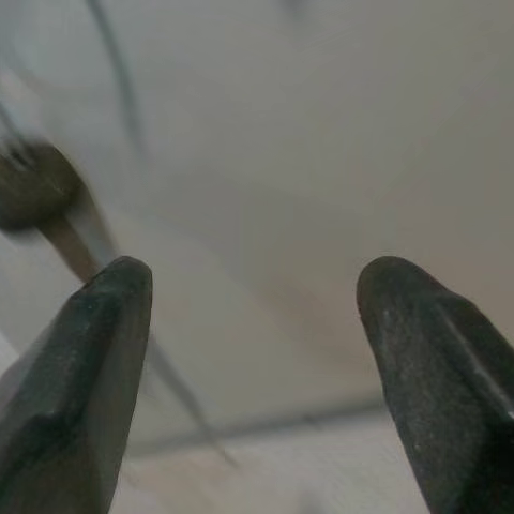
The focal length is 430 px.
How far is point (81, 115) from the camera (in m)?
0.124
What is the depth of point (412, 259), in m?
0.094
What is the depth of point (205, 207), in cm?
12.0
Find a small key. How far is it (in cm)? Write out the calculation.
Location: (24, 193)
Opposite edges: (10, 152), (65, 263)
Apparent span = sqrt((65 - 10)**2 + (263 - 152)**2) = 124 px
True span ~ 4.1 cm
Distance from the camera = focal length * true span / apparent span = 430 * 4.1 / 124 = 14.2 cm
